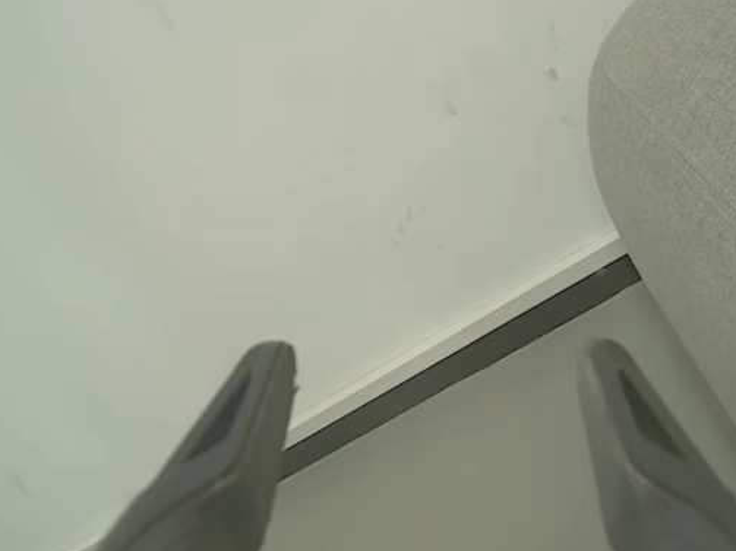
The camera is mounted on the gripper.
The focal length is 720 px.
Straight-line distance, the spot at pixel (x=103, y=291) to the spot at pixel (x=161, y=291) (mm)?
56 mm
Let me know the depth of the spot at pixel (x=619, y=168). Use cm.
41.9 cm
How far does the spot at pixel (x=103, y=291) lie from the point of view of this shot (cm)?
73.4 cm
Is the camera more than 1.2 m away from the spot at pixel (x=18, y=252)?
no
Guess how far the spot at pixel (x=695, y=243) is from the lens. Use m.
0.321 m
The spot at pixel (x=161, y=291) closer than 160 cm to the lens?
yes
